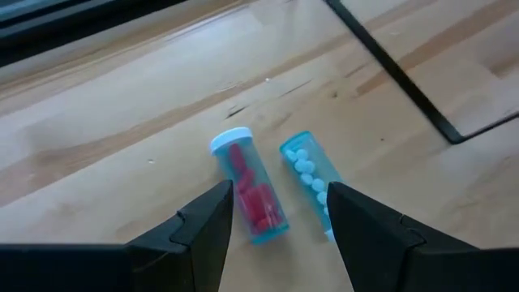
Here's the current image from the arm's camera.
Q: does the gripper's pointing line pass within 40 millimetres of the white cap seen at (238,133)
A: yes
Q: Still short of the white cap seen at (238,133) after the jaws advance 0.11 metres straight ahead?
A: no
